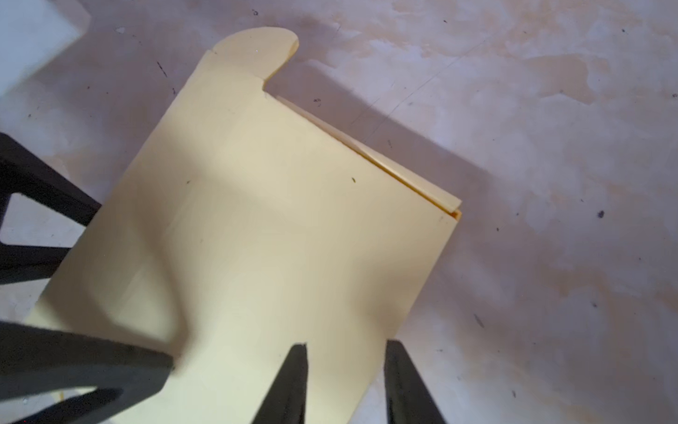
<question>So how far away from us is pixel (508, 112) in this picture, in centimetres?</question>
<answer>17.9</answer>
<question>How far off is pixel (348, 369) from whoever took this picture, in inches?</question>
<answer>5.2</answer>
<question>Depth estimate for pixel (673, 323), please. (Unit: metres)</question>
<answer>0.157</answer>
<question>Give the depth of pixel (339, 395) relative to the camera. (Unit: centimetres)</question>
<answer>13.1</answer>
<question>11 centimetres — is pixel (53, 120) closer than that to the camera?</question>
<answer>no</answer>
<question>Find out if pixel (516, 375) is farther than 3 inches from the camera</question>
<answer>yes</answer>
